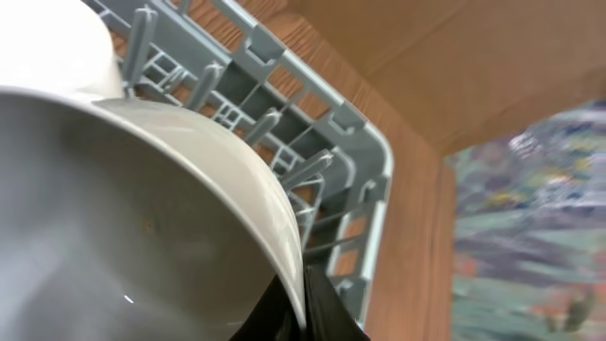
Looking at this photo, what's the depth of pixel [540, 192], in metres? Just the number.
0.548
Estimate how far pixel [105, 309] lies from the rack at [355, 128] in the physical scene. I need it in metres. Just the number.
0.221
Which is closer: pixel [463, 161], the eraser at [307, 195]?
can't see any eraser
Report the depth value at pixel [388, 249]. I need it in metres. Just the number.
0.382
